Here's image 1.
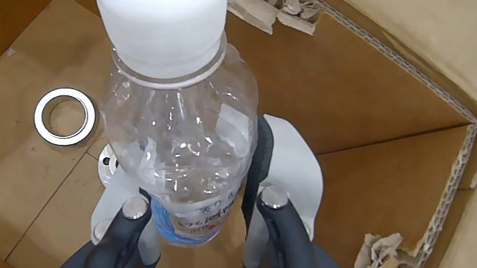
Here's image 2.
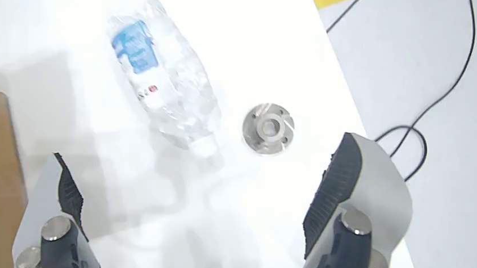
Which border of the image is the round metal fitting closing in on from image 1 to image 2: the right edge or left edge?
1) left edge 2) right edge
2) right edge
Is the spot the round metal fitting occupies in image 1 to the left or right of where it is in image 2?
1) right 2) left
2) left
